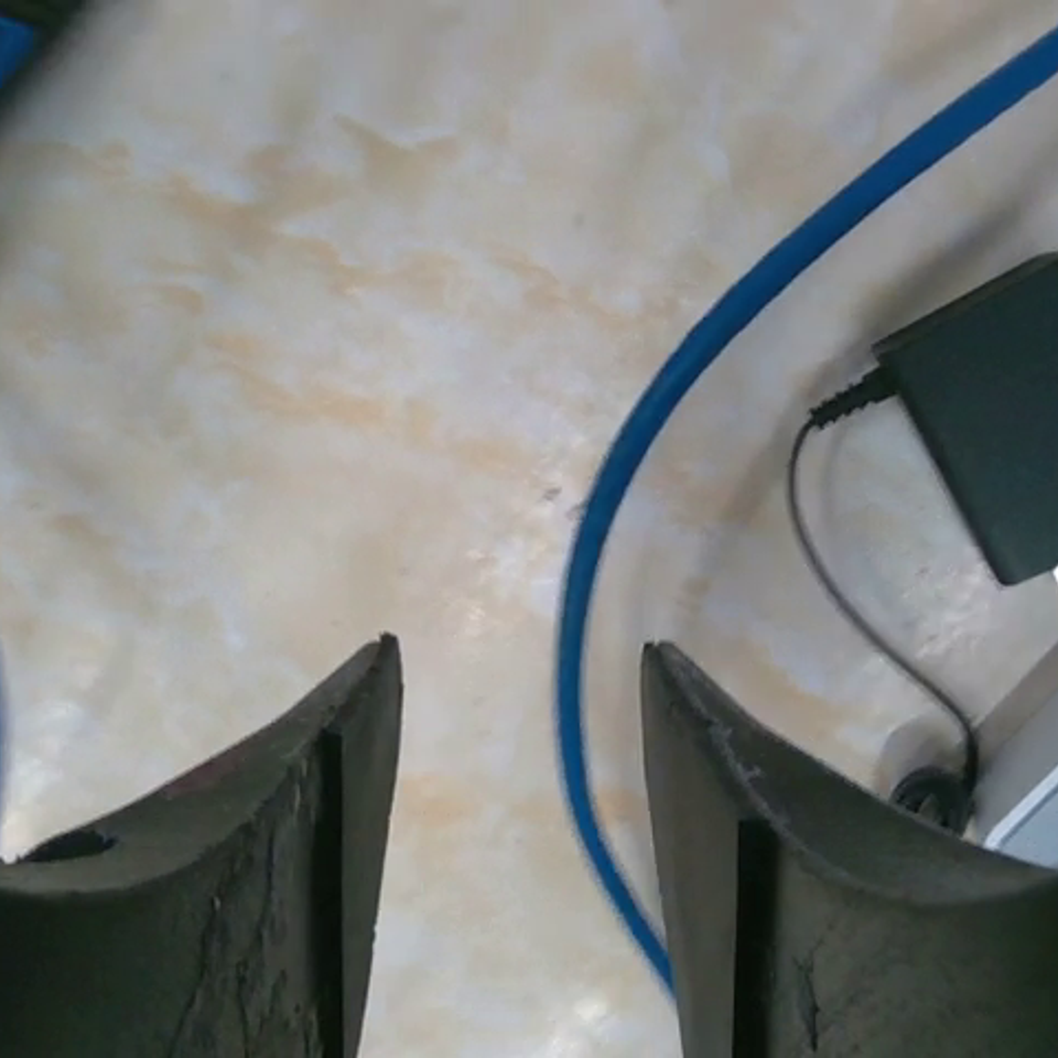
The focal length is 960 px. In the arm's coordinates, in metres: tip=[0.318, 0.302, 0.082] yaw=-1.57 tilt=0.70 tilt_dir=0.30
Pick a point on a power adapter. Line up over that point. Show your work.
Power adapter: at (1030, 430)
Spot straight below the gripper: (598, 567)
Offset right in the image ≈ 0.079 m
Offset up in the image ≈ 0.035 m
Image right, in the arm's axes = (cos(yaw), sin(yaw)) = (cos(-1.57), sin(-1.57)) = (0.001, -1.000)
Image up, in the arm's axes = (-sin(yaw), cos(yaw)) = (1.000, 0.001)
Move = offset right × image right + offset up × image up = 0.079 × (0.001, -1.000) + 0.035 × (1.000, 0.001) = (0.035, -0.079) m
Goal = tip + move = (0.318, 0.302) + (0.035, -0.079) = (0.353, 0.223) m
Distance to move = √(0.035² + (-0.079)²) = 0.086 m
Lined up before moving (within 0.02 m)? 0.086 ≥ 0.02, so no
